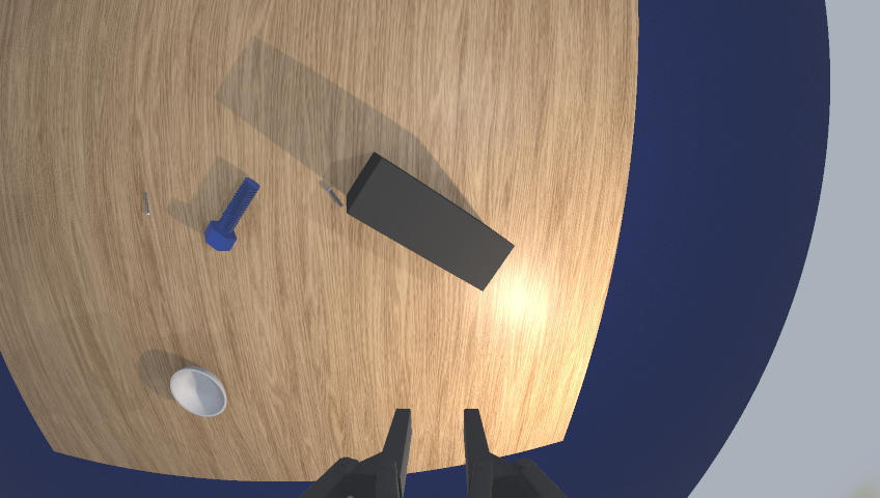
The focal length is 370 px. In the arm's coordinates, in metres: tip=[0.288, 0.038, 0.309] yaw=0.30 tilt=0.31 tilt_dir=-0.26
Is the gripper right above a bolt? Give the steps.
Bolt: at (334, 196)
Where the gripper would land: (377, 242)
Gap right in the image ≈ -0.043 m
Gap up in the image ≈ 0.057 m
Image right, in the arm's axes = (cos(yaw), sin(yaw)) = (cos(0.30), sin(0.30)) = (0.955, 0.296)
Image up, in the arm's axes = (-sin(yaw), cos(yaw)) = (-0.296, 0.955)
Move = gap right * image right + gap up * image up = -0.043 * (0.955, 0.296) + 0.057 * (-0.296, 0.955) = (-0.058, 0.042) m
Target = tip + move = (0.288, 0.038) + (-0.058, 0.042) = (0.230, 0.080) m
Distance to move = sqrt((-0.058)^2 + 0.042^2) = 0.072 m
Lined up (within 0.02 m)? 0.072 >= 0.02, so no
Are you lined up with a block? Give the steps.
Block: at (425, 222)
Where the gripper would land: (377, 242)
Gap right in the image ≈ 0.038 m
Gap up in the image ≈ 0.043 m
Image right, in the arm's axes = (cos(yaw), sin(yaw)) = (cos(0.30), sin(0.30)) = (0.955, 0.296)
Image up, in the arm's axes = (-sin(yaw), cos(yaw)) = (-0.296, 0.955)
Move = gap right * image right + gap up * image up = 0.038 * (0.955, 0.296) + 0.043 * (-0.296, 0.955) = (0.024, 0.052) m
Target = tip + move = (0.288, 0.038) + (0.024, 0.052) = (0.312, 0.090) m
Distance to move = sqrt(0.024^2 + 0.052^2) = 0.057 m
Lined up (within 0.02 m)? 0.057 >= 0.02, so no
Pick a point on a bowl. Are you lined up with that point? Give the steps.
Bowl: at (198, 391)
Where the gripper would land: (377, 242)
Gap right in the image ≈ -0.273 m
Gap up in the image ≈ -0.188 m
Image right, in the arm's axes = (cos(yaw), sin(yaw)) = (cos(0.30), sin(0.30)) = (0.955, 0.296)
Image up, in the arm's axes = (-sin(yaw), cos(yaw)) = (-0.296, 0.955)
Move = gap right * image right + gap up * image up = -0.273 * (0.955, 0.296) + (-0.188) * (-0.296, 0.955) = (-0.205, -0.260) m
Target = tip + move = (0.288, 0.038) + (-0.205, -0.260) = (0.083, -0.222) m
Distance to move = sqrt((-0.205)^2 + (-0.260)^2) = 0.331 m
Lined up (within 0.02 m)? 0.331 >= 0.02, so no
